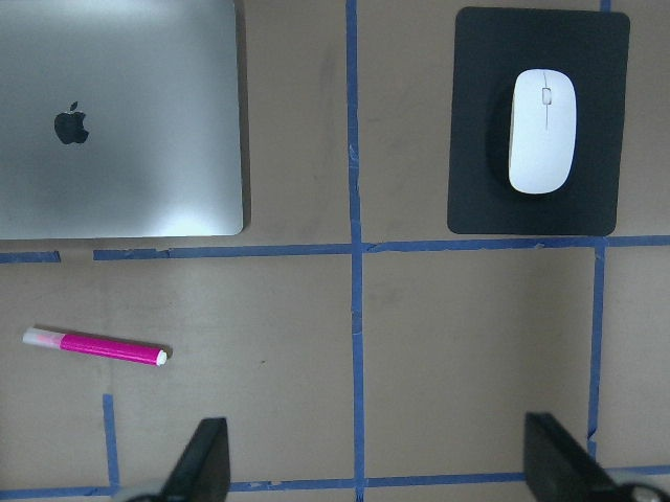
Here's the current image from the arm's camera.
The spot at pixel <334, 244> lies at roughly 46.8 cm from the camera.
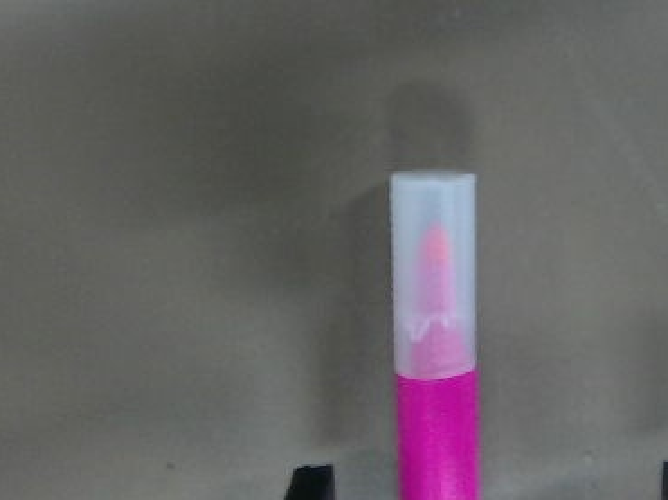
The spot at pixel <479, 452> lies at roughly 16.6 cm from the camera.
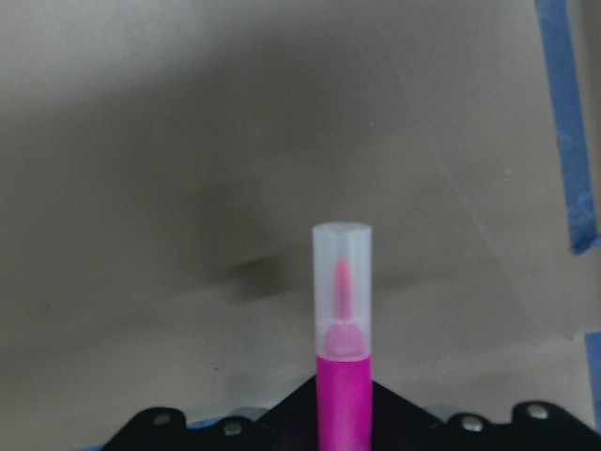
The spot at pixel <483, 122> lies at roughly 14.8 cm from the camera.
